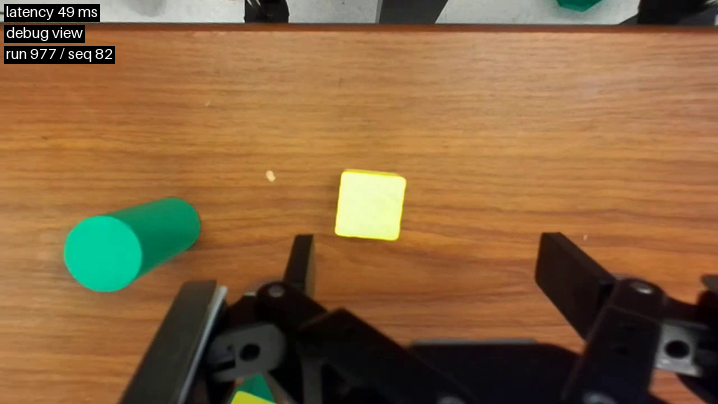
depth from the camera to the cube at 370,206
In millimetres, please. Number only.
202
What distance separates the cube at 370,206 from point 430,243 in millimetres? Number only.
56
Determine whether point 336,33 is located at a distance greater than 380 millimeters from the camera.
no
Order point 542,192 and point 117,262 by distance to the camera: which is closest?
point 117,262
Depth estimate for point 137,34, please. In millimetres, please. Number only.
216
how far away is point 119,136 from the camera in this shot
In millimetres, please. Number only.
227
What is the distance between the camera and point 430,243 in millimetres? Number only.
238
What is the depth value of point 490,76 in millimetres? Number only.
220
